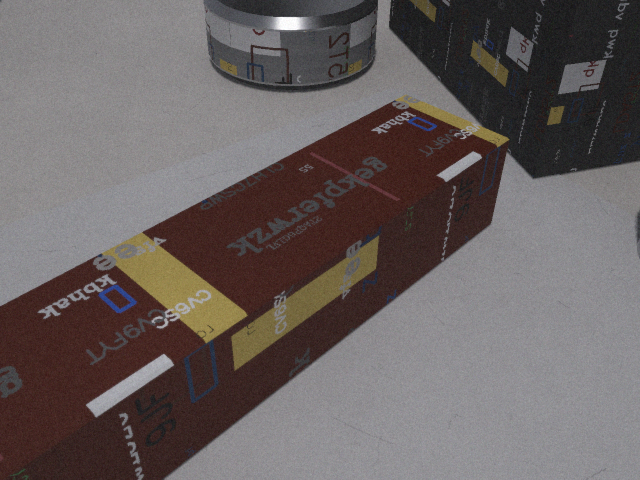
**Question:** Distance from camera to the can at pixel (291, 40): does it exceed 0.59 meters?
Options: Yes | No
**Answer:** No

**Question:** Taking the surface at (225, 244) as the reference, how far behind it is the surface at (270, 9) in depth?
Options: 0.131 meters | 0.061 meters
**Answer:** 0.131 meters

**Question:** How far is it from the can at pixel (291, 40) over to the surface at (603, 134)?
Options: 0.137 meters | 0.231 meters
**Answer:** 0.137 meters

**Question:** What's the range from the camera to the surface at (603, 134)?
Options: 0.263 meters | 0.134 meters | 1.011 meters | 0.516 meters
**Answer:** 0.263 meters

**Question:** Estimate the distance between the camera and the surface at (218, 61).
Options: 0.111 meters | 0.329 meters | 0.159 meters | 0.229 meters
**Answer:** 0.329 meters

**Question:** If you measured straight from the surface at (395, 36) to the surface at (218, 61) with a ruler, what would you get?
Options: 0.197 meters | 0.055 meters | 0.104 meters
**Answer:** 0.104 meters

**Question:** Could you estimate how far the surface at (57, 297) is from the camera?
Options: 0.037 meters | 0.077 meters | 0.161 meters
**Answer:** 0.161 meters

